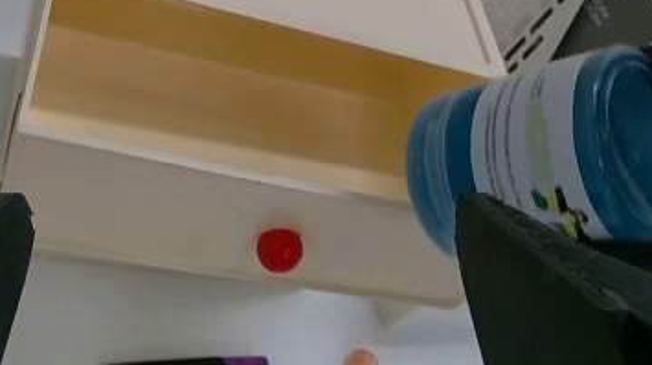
versus the drawer at [258, 4], the blue-lidded jar at [577, 138] in camera depth: closer
Decreasing the gripper's distance from the red knob at [280, 246] requires a lateral move to the right.
To get to the spot where the red knob at [280, 246] is, the drawer at [258, 4] should go, by the camera's axes, 0.009 meters to the right, 0.102 meters down and 0.031 meters back.
In this photo, the way the red knob at [280, 246] must go, left or right, to reach the blue-lidded jar at [577, 138] is right.
In image terms, the vertical direction the drawer at [258, 4] must move to reach the blue-lidded jar at [577, 138] is down.
